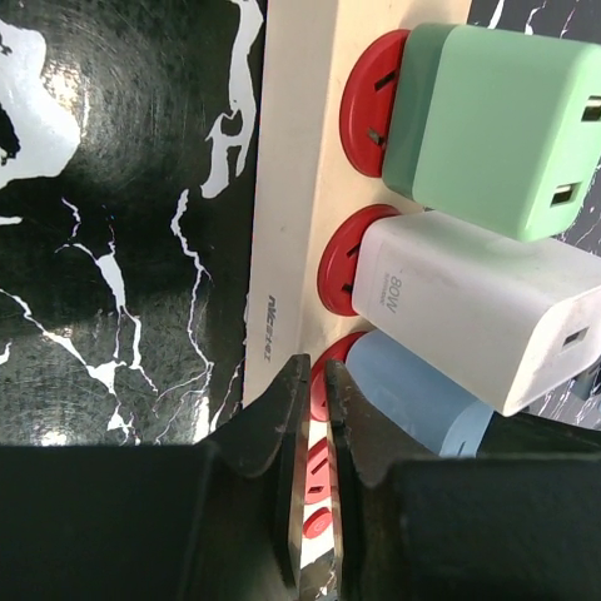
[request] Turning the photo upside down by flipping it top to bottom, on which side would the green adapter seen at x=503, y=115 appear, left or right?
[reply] right
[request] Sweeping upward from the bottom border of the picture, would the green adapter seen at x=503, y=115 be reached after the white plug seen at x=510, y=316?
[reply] yes
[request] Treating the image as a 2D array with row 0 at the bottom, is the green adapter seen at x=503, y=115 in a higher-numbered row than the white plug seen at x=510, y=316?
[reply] yes
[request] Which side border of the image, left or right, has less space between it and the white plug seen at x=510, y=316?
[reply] right
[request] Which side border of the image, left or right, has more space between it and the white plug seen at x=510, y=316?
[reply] left
